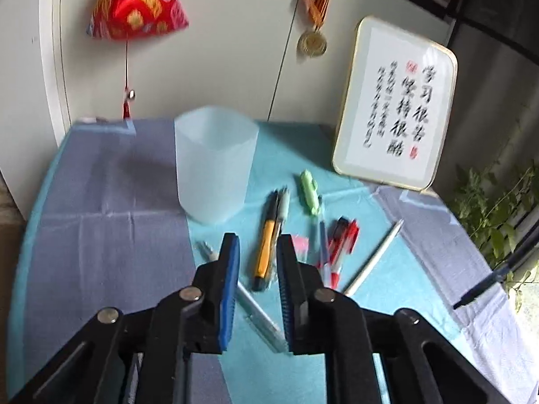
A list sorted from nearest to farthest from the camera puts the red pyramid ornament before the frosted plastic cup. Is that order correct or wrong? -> wrong
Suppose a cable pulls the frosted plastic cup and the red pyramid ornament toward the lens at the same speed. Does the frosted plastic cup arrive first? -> yes
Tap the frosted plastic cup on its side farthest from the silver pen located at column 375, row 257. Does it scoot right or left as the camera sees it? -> right
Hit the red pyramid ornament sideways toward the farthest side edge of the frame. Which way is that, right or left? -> right
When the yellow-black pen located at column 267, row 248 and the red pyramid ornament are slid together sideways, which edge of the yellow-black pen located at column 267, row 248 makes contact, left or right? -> left
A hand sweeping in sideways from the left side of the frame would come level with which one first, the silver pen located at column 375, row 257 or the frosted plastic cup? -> the frosted plastic cup
